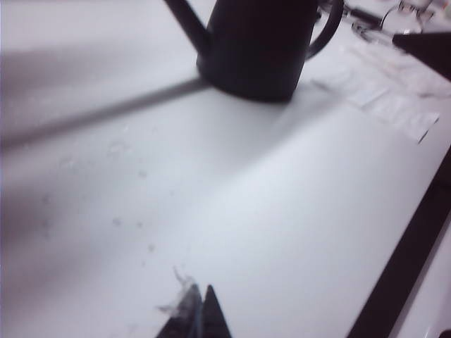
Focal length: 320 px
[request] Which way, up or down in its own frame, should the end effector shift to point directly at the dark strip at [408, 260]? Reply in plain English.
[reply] For pointing at the dark strip at [408, 260], the required vertical shift in the gripper's frame is down.
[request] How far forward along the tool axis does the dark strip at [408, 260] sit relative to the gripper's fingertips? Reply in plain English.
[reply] The gripper's remaining advance to be level with the dark strip at [408, 260] is 0.141 meters.
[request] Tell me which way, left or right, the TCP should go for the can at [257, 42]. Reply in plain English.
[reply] The lateral correction needed for the can at [257, 42] is to the right.
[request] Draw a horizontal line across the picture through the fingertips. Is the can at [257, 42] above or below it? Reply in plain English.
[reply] In the picture, the can at [257, 42] is above the fingertips.
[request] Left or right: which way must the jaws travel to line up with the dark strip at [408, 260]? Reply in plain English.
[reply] The lateral correction needed for the dark strip at [408, 260] is to the right.
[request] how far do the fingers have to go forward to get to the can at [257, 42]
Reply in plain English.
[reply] The approach depth from the fingertips to the can at [257, 42] is about 0.331 meters.
